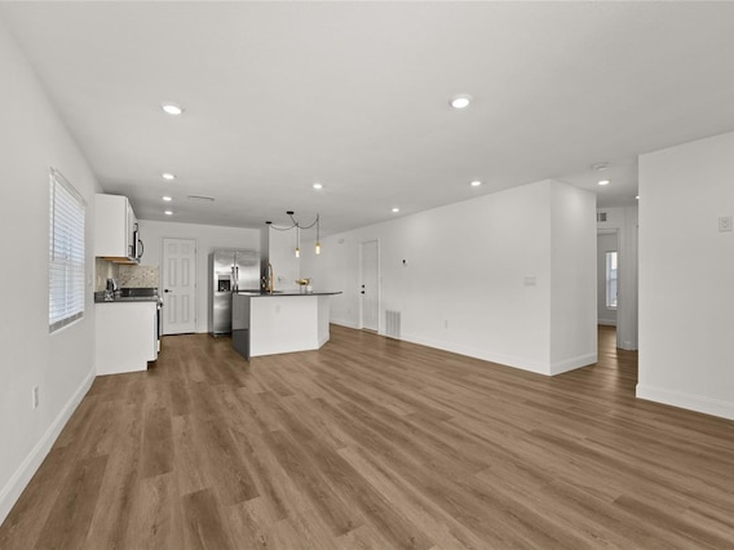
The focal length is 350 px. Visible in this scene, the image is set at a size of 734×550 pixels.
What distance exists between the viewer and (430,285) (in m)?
6.66

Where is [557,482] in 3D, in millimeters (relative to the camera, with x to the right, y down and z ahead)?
(1216, 1320, 2200)

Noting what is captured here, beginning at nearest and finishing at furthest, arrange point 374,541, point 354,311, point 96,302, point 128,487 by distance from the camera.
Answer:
point 374,541 → point 128,487 → point 96,302 → point 354,311

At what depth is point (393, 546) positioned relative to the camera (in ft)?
5.45

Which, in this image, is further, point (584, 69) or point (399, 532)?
point (584, 69)

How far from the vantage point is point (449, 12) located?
175 centimetres

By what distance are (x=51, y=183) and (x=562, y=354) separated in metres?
5.88

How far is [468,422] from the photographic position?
123 inches

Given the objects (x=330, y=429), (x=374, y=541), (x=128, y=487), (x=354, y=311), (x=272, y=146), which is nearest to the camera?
(x=374, y=541)

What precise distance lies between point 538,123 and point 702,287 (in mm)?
2323

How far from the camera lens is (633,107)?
2.70 metres

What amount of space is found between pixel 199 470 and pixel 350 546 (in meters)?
1.26

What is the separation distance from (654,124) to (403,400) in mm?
3464

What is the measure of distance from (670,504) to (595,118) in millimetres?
2790

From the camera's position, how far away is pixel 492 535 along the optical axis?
68.7 inches

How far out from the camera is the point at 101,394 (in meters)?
3.99

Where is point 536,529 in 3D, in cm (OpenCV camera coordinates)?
(88, 131, 178)

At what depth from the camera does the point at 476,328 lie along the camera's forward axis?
5701 millimetres

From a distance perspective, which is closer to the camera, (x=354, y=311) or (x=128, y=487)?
(x=128, y=487)

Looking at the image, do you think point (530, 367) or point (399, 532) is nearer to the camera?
point (399, 532)

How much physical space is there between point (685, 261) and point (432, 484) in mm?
3403

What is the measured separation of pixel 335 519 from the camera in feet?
6.13

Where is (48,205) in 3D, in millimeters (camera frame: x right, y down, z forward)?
(-2381, -518, 2680)
